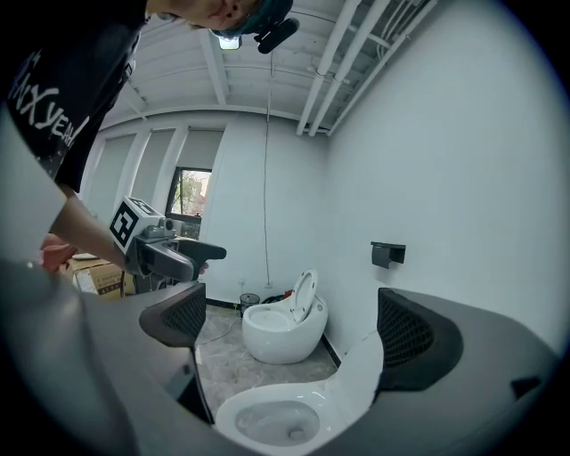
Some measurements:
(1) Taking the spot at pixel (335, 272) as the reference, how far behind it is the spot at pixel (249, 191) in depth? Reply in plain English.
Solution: From the viewpoint, the spot at pixel (249, 191) is farther than the spot at pixel (335, 272) by approximately 1.5 ft.
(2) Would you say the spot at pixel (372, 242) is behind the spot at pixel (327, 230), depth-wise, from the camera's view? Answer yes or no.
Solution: No
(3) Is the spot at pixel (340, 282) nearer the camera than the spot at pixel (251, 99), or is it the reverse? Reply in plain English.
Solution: Looking at the spot at pixel (340, 282) and the spot at pixel (251, 99), what sits nearer the lens is the spot at pixel (340, 282).
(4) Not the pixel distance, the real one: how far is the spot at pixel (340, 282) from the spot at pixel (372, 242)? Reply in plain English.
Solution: Taking depth into account, the spot at pixel (340, 282) and the spot at pixel (372, 242) are 1.9 ft apart.
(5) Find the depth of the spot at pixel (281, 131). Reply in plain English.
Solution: The spot at pixel (281, 131) is at a depth of 5.9 ft.
